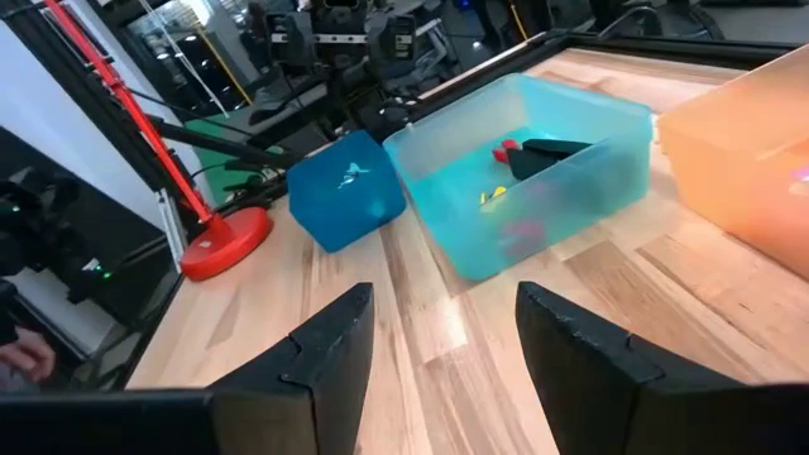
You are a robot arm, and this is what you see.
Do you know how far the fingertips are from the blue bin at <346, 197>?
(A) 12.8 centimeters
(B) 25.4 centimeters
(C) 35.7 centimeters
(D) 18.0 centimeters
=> C
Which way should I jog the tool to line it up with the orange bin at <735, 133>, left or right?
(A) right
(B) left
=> A
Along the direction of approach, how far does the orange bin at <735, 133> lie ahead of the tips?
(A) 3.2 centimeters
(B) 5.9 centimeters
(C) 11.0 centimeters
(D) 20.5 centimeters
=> D
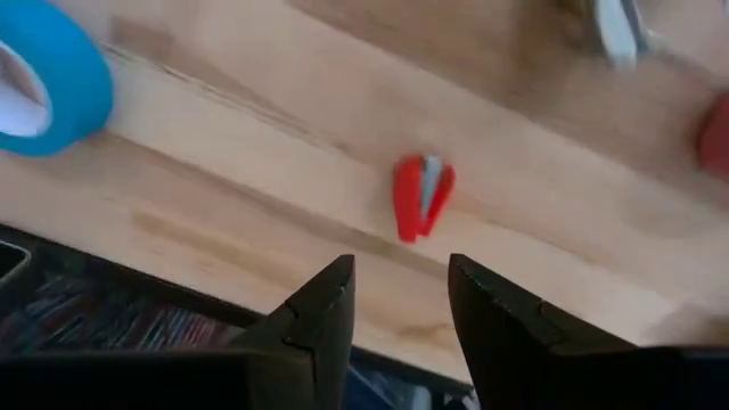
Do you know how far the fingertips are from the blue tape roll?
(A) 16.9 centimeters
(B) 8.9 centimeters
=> A
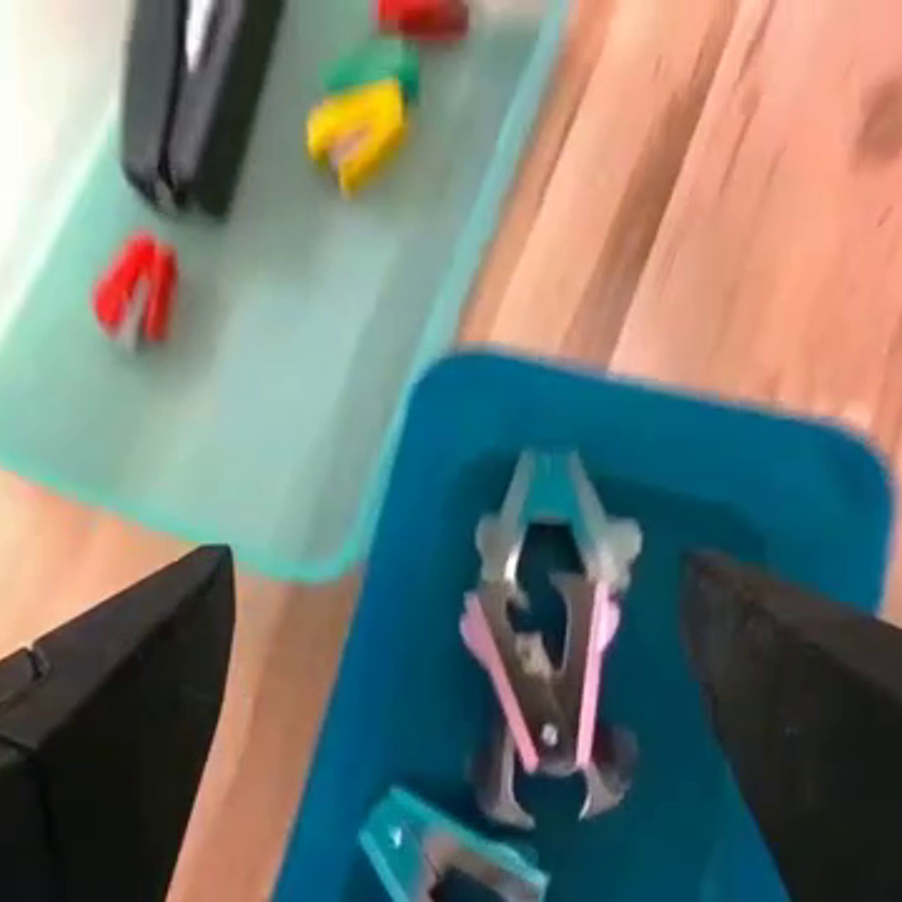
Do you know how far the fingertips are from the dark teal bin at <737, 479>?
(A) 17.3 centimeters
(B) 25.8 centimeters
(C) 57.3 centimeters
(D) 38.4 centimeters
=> A
